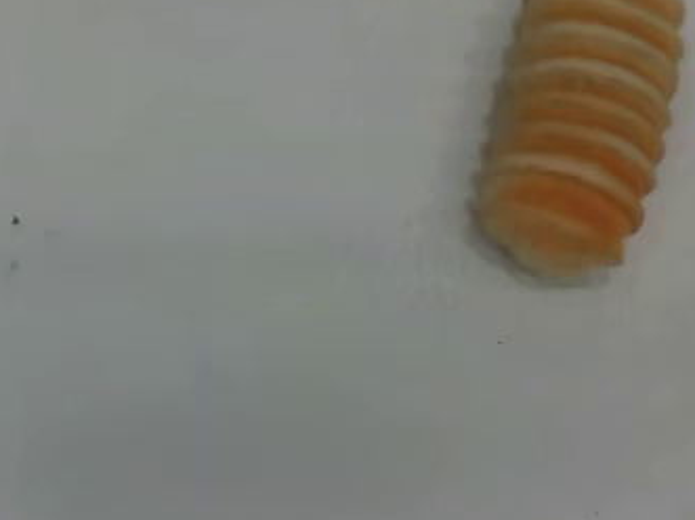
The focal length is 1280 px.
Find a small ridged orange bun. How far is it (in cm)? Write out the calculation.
Position in the image: (588, 82)
Edges: (502, 91), (664, 128)
Apparent span = √((664 − 502)² + (128 − 91)²) = 166 px
Actual span ≈ 6.0 cm
Depth = focal length × actual span / apparent span = 1280 × 6.0 / 166 = 46.3 cm
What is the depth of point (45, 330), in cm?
48.2
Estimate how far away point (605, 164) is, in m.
0.46
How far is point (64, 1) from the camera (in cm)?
55.3
